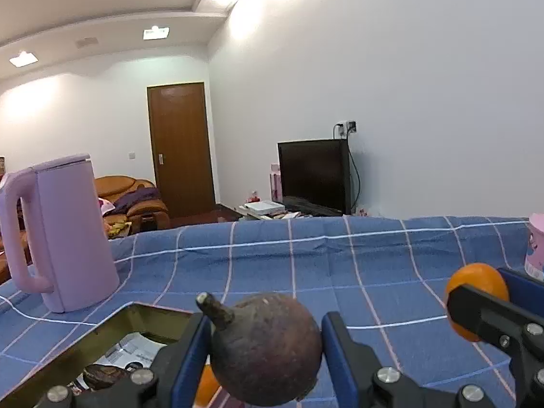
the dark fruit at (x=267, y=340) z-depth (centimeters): 10.0
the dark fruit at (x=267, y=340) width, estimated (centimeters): 4.2
